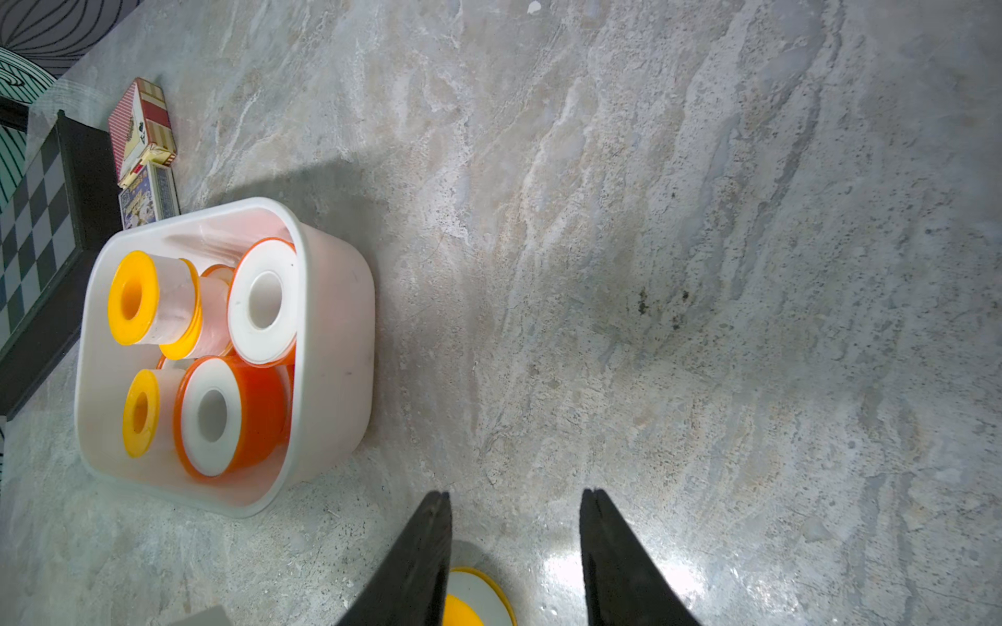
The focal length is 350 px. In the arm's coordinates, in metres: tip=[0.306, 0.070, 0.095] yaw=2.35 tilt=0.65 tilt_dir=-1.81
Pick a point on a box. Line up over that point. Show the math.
Box: pixel (336, 325)
Going straight down, the gripper lands at: (577, 429)
Offset right in the picture ≈ -0.125 m
Offset up in the picture ≈ 0.049 m
Picture right, in the arm's axes = (cos(yaw), sin(yaw)) = (cos(2.35), sin(2.35)) = (-0.703, 0.711)
Picture up, in the arm's axes = (-sin(yaw), cos(yaw)) = (-0.711, -0.703)
Move = offset right × picture right + offset up × picture up = -0.125 × (-0.703, 0.711) + 0.049 × (-0.711, -0.703) = (0.053, -0.123) m
Goal = tip + move = (0.306, 0.070) + (0.053, -0.123) = (0.359, -0.053) m
Length of the move = √(0.053² + (-0.123)²) = 0.134 m
Lined up already (within 0.02 m)? 0.134 ≥ 0.02, so no
